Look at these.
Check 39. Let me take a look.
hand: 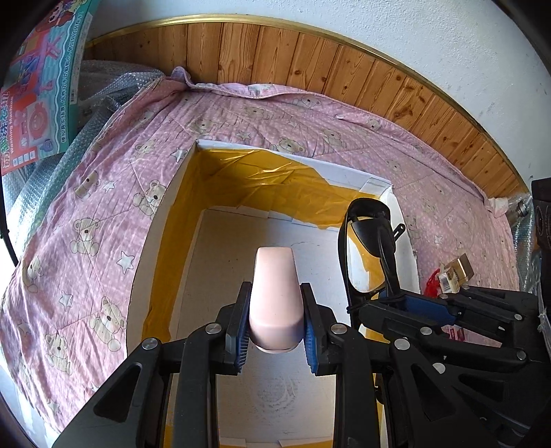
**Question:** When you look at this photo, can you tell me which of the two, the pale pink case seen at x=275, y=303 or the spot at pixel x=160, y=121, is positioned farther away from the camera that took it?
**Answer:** The spot at pixel x=160, y=121, by depth.

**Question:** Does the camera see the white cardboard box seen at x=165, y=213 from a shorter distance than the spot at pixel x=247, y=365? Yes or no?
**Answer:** yes

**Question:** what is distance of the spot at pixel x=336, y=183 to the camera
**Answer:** 222 mm or so.

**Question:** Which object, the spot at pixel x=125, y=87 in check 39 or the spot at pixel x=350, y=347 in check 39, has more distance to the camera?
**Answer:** The spot at pixel x=125, y=87 in check 39 is more distant.

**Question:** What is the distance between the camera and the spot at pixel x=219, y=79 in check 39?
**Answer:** About 434 mm from the camera.

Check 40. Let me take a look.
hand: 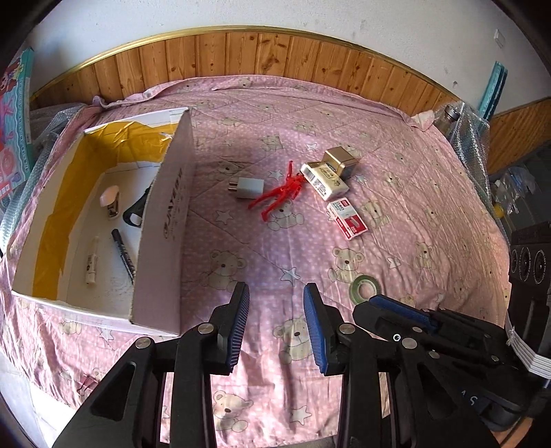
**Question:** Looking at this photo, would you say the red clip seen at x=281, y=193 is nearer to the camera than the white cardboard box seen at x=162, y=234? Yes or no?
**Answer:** no

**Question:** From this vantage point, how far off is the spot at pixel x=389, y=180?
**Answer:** It's roughly 417 mm from the lens.

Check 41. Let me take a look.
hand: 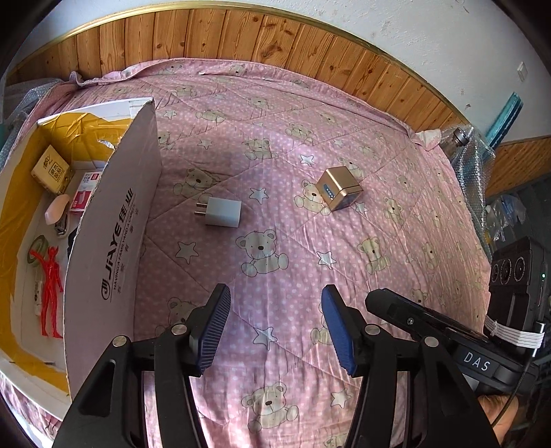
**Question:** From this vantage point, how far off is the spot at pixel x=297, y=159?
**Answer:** The depth is 358 mm.

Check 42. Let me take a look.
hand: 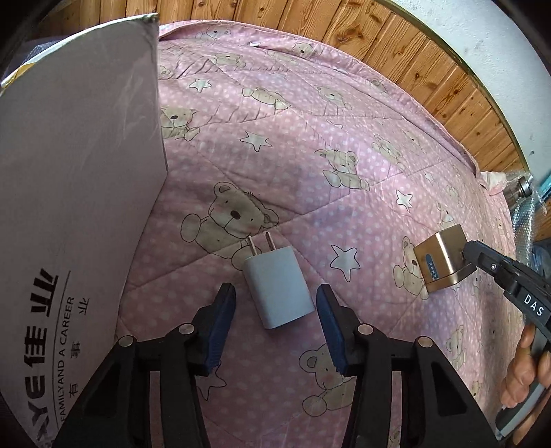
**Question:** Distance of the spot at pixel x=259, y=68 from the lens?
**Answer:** I'd estimate 253 mm.

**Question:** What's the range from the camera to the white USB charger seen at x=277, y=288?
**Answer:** Its depth is about 116 mm.

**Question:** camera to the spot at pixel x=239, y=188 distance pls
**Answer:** I'd estimate 156 mm.

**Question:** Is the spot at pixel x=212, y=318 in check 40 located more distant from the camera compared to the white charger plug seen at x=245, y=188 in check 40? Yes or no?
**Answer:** no

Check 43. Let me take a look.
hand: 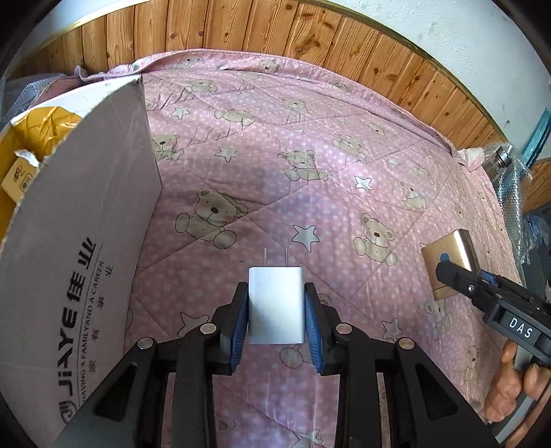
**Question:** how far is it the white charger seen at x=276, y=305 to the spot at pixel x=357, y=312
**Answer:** Around 106 mm, point to point.

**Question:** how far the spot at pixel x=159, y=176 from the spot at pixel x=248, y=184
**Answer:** That's roughly 92 mm.

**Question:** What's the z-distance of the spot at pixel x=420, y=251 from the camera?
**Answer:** The spot at pixel x=420, y=251 sits about 227 mm away.

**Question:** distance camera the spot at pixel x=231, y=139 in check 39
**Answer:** Estimated at 349 mm.

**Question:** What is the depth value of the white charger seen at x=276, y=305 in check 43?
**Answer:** It's about 105 mm away.

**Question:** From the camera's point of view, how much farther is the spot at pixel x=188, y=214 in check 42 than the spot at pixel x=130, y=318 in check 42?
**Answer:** It's 39 mm deeper.

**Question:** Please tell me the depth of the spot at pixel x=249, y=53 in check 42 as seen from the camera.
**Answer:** 266 mm, roughly.

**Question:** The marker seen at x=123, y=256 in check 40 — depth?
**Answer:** Close to 245 mm.

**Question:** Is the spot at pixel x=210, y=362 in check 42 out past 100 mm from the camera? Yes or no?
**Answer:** no

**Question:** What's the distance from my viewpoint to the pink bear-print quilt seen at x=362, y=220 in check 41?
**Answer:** It's 331 mm away.

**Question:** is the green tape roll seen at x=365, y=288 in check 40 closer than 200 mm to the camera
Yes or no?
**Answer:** no

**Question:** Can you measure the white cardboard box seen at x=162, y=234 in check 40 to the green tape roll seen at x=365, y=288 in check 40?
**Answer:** About 272 mm.

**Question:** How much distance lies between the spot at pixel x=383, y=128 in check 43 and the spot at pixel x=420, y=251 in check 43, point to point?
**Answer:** 310 mm

